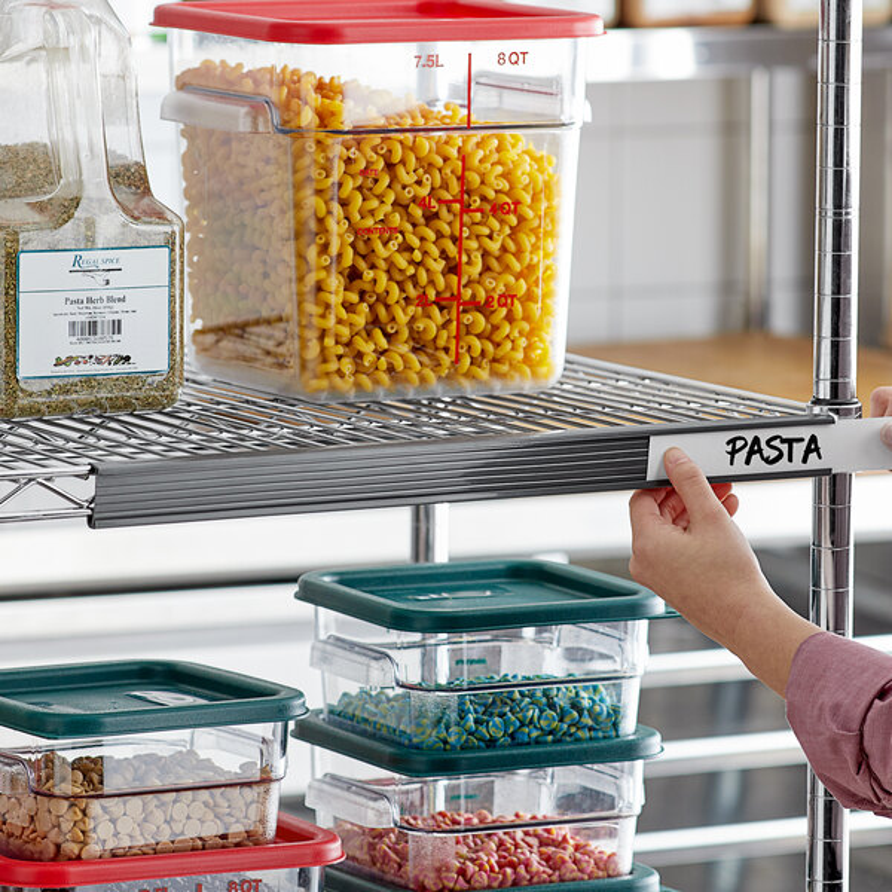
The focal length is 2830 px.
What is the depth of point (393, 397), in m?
1.568
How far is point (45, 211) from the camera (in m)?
1.457
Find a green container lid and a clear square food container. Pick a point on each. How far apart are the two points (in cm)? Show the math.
Green container lid: pixel (473, 757), depth ≈ 163.7 cm
Clear square food container: pixel (479, 653), depth ≈ 164.9 cm
Difference across the image ≈ 5.9 cm
Depth difference = 164.9 - 163.7 = 1.2 cm
Straight-line distance = sqrt(difference across the image^2 + depth difference^2) = sqrt(5.9^2 + 1.2^2) = 6.0 cm
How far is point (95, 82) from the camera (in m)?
1.483
